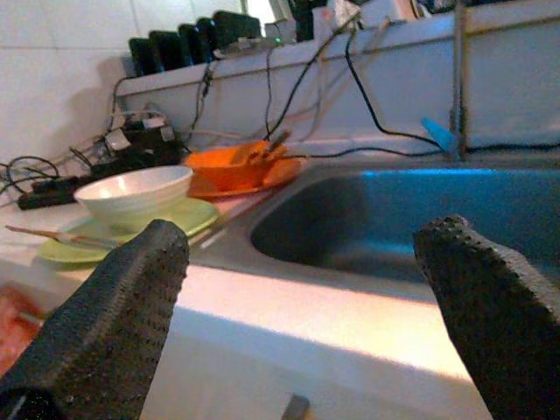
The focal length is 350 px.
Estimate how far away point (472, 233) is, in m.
0.086
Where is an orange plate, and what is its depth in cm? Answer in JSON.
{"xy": [284, 170], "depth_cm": 61.3}
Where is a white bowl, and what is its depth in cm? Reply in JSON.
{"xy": [127, 200], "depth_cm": 43.9}
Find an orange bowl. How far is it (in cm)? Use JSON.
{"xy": [230, 178], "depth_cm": 58.0}
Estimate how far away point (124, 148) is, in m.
0.854
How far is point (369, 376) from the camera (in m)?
0.224
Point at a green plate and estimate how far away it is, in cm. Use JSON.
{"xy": [193, 214], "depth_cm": 50.7}
